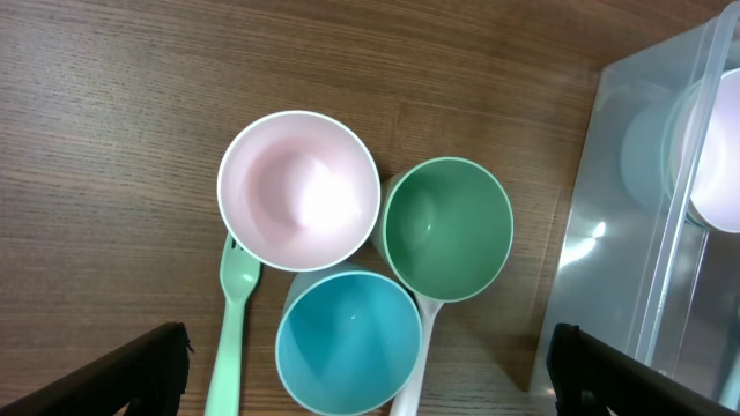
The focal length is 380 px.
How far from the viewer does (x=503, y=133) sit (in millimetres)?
295

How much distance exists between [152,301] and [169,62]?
15.2 centimetres

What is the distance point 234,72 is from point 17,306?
0.631ft

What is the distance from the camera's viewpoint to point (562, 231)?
1.032 feet

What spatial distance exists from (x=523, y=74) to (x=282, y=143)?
0.654 ft

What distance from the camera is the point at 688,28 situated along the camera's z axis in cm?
33.3

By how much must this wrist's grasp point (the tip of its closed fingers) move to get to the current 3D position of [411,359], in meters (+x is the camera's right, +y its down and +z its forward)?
(0.022, 0.047, 0.106)

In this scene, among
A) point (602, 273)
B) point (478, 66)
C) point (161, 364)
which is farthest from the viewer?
point (478, 66)

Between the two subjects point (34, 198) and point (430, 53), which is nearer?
point (34, 198)

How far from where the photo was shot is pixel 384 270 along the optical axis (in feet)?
0.892

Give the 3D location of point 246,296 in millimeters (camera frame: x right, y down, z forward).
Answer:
(-83, 58, 249)

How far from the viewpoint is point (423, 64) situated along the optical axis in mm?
274

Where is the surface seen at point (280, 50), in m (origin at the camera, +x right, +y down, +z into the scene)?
(-0.060, -0.106, 0.249)

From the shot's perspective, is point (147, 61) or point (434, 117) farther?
point (434, 117)

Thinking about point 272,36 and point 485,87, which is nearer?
point 272,36

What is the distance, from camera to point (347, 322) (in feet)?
0.884

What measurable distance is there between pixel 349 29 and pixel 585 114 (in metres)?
0.207

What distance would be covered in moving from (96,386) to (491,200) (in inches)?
7.52

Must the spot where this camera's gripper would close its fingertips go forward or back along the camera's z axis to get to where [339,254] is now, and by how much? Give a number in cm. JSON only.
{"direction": "forward", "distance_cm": 9.1}

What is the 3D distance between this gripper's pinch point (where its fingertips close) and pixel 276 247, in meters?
0.118

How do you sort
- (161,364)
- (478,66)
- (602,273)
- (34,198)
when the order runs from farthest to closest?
(478,66) → (602,273) → (34,198) → (161,364)

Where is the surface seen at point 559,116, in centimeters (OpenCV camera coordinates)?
(15.4, -7.6, 30.7)

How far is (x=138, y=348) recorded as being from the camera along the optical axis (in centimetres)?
7.6

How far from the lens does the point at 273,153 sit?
25.2 cm

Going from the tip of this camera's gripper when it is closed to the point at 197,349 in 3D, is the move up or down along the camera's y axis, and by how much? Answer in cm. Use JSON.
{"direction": "down", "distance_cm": 6.0}

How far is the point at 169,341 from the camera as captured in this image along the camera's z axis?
87mm

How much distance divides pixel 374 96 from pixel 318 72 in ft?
0.137
